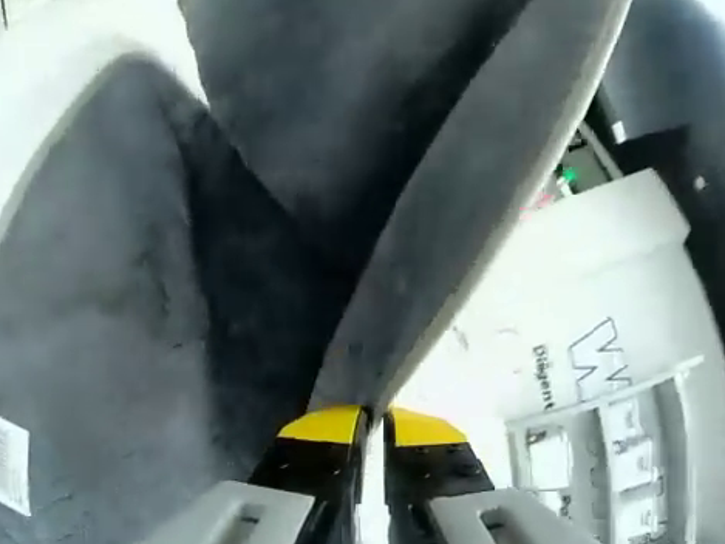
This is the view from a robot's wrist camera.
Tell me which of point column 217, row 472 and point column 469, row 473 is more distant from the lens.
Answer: Point column 217, row 472
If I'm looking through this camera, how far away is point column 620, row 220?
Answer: 207.0 cm
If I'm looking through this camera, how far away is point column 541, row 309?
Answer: 233.6 cm
